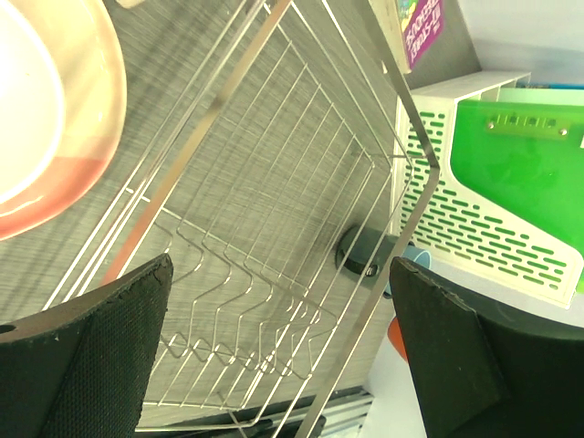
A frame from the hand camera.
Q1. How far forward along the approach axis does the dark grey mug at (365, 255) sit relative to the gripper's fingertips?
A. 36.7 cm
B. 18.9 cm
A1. B. 18.9 cm

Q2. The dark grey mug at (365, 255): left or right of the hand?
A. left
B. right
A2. B. right

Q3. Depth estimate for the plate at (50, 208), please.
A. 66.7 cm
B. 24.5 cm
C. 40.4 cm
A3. B. 24.5 cm

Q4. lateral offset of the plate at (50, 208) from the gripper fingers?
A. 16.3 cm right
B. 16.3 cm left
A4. B. 16.3 cm left

